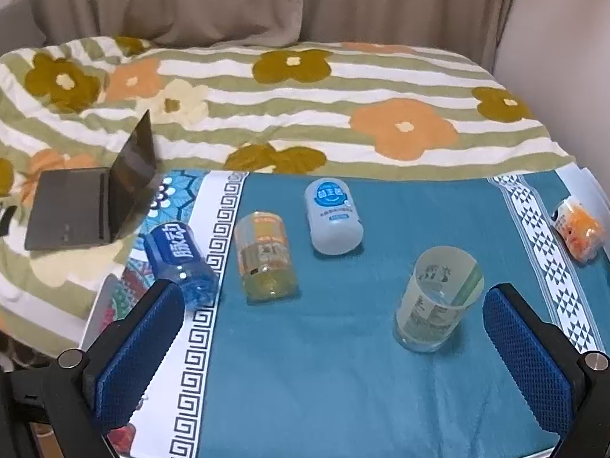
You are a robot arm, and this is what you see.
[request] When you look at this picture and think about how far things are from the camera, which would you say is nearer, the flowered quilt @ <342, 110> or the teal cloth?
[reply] The teal cloth.
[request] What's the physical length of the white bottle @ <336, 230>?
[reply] 9.0 cm.
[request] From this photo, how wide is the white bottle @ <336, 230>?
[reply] 5.5 cm.
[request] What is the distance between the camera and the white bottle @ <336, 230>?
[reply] 38.7 cm.
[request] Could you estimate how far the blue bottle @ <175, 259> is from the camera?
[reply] 32.8 cm.
